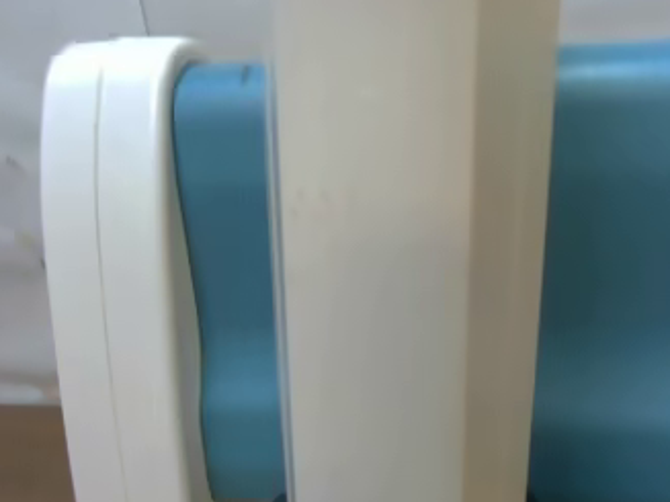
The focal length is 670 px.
**Does pixel column 318, row 363 appear deeper in the image than pixel column 574, row 398? Reply YES or NO.**
NO

**From the camera's point of view, is pixel column 259, row 474 or pixel column 593, row 171 farther away?**
pixel column 259, row 474

**Find the distance between pixel column 5, row 160 and the camera. In inches, please. Roughly is fine. Say it as you would aloud.**
eighteen inches

